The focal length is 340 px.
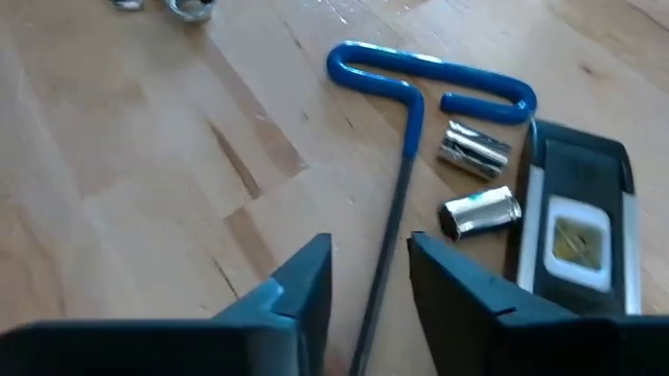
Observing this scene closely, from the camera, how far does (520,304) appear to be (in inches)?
2.41

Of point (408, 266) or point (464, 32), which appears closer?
point (408, 266)

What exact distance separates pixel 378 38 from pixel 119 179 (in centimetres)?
14.7

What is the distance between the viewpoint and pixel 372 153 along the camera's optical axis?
6.09 inches

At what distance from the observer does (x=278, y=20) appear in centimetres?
19.1

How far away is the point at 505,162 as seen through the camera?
145 mm

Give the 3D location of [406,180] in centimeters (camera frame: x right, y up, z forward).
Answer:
(2.8, 0.4, 14.8)

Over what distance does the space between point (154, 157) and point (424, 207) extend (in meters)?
0.12

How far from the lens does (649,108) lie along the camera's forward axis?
17.0cm

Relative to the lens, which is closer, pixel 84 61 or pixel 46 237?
pixel 46 237

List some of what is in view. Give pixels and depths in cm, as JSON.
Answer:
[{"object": "blue hex key", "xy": [418, 116], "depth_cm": 16.2}, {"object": "black-and-silver bar", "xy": [570, 224], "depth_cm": 12.8}]

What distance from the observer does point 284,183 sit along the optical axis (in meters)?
0.15

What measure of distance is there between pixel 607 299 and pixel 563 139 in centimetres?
6.7

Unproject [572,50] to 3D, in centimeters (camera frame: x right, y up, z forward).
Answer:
(12.8, 7.7, 18.7)

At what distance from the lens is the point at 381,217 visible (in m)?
0.14

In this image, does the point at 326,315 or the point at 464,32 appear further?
the point at 464,32

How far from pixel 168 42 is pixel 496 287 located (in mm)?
196

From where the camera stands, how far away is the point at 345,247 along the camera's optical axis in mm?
135
